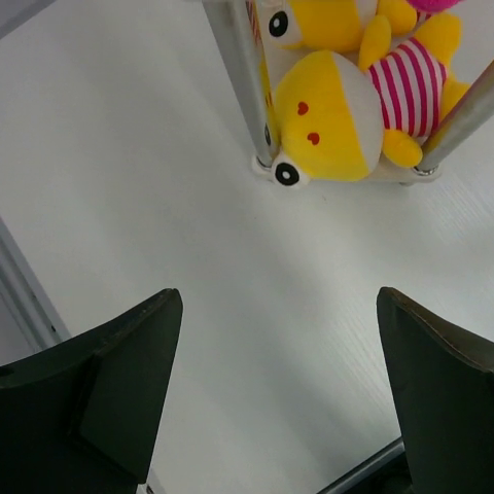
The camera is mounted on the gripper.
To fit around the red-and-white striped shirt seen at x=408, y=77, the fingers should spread 2.4 inches.
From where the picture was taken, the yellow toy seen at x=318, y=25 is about 14.9 inches away.
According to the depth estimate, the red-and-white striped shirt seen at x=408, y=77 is 13.8 inches from the camera.
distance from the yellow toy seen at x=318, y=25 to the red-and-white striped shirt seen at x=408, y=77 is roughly 4.0 inches
